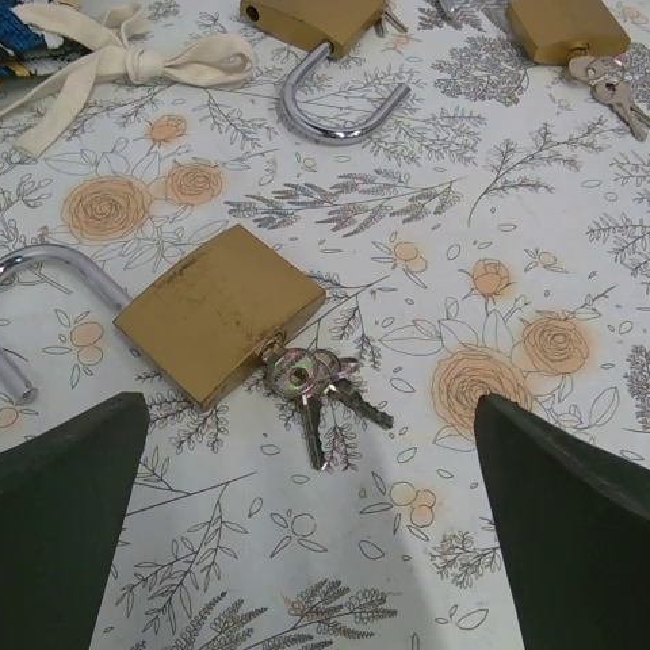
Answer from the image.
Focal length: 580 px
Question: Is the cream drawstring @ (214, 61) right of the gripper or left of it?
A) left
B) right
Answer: A

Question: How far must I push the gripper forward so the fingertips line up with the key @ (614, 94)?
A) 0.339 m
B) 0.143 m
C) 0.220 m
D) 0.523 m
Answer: C

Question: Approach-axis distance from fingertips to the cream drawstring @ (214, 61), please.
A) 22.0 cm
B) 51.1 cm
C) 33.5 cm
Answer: A

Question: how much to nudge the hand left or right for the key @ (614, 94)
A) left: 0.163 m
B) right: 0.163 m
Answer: B

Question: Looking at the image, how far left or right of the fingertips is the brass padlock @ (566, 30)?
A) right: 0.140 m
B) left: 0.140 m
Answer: A

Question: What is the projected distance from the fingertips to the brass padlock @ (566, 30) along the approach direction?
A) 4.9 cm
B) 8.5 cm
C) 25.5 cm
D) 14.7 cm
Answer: C

